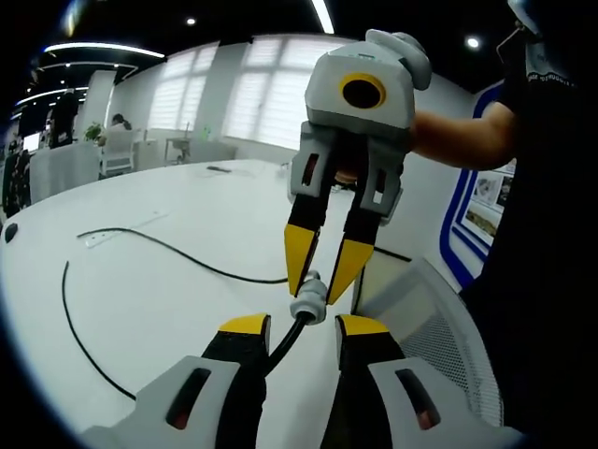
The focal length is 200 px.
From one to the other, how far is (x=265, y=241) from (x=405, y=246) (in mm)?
2350

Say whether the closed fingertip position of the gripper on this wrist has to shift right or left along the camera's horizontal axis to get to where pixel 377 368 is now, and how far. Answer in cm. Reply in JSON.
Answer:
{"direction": "right", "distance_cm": 2.3}

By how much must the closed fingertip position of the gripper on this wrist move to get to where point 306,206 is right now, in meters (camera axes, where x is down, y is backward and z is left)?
(-0.074, -0.028, 0.001)

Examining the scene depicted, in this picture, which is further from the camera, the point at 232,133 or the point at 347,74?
the point at 232,133

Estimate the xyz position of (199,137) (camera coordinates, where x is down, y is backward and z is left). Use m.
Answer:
(-1.531, -2.795, 1.749)

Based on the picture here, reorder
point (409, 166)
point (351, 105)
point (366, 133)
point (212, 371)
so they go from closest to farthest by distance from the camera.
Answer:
point (212, 371) < point (351, 105) < point (366, 133) < point (409, 166)

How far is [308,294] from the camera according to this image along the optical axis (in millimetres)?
124

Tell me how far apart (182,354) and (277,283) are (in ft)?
0.79

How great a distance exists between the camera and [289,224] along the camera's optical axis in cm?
14.3

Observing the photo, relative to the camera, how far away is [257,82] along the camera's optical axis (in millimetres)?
2266

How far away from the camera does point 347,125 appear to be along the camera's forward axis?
0.14m

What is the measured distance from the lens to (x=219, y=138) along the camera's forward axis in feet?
8.88

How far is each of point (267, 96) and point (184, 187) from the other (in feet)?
7.40

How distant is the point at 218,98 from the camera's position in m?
2.49

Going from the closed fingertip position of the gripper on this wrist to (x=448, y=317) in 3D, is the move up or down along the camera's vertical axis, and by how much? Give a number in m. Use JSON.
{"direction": "down", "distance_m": 0.067}

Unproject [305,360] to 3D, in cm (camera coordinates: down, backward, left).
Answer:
(19.9, -24.7, -0.4)

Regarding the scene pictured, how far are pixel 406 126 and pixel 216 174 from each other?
1.17 metres

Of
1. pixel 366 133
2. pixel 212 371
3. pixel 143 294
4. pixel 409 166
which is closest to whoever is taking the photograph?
pixel 212 371

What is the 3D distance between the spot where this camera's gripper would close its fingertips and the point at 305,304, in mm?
10

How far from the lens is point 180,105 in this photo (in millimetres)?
2705

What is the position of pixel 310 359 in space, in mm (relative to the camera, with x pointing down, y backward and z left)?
(200, -251, -13)

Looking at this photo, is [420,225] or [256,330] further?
[420,225]

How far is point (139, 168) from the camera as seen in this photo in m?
2.34

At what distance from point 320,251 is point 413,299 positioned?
325 millimetres

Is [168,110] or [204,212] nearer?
[204,212]

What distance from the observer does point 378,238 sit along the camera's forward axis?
8.063 ft

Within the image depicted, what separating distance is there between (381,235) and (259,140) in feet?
6.92
